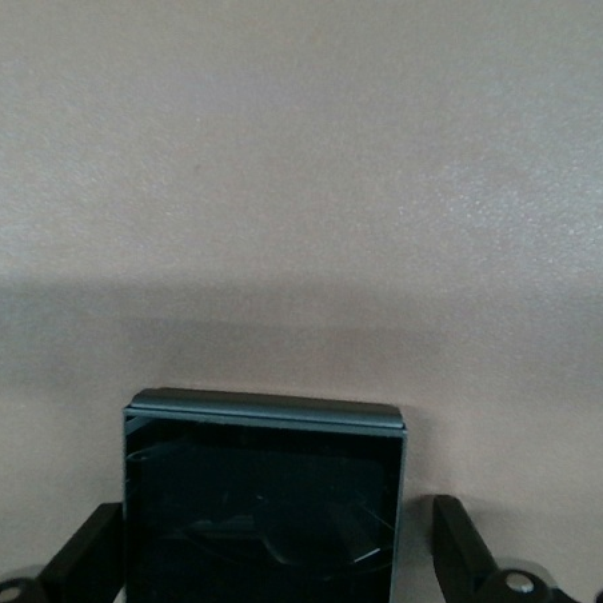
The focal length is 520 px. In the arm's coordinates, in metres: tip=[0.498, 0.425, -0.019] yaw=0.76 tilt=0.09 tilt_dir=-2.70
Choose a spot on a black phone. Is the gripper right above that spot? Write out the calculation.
Black phone: at (263, 507)
Going straight down, the gripper lands at: (281, 510)
Offset right in the picture ~ 0.001 m
Offset up in the picture ~ 0.017 m
Picture right, in the arm's axes = (cos(yaw), sin(yaw)) = (cos(0.76), sin(0.76)) = (0.725, 0.689)
Picture up, in the arm's axes = (-sin(yaw), cos(yaw)) = (-0.689, 0.725)
Move = offset right * picture right + offset up * picture up = 0.001 * (0.725, 0.689) + 0.017 * (-0.689, 0.725) = (-0.011, 0.013) m
New position = tip + move = (0.498, 0.425) + (-0.011, 0.013) = (0.487, 0.438) m
Length of the move = sqrt((-0.011)**2 + 0.013**2) = 0.017 m
Lined up (within 0.02 m)? 0.017 < 0.02, so yes
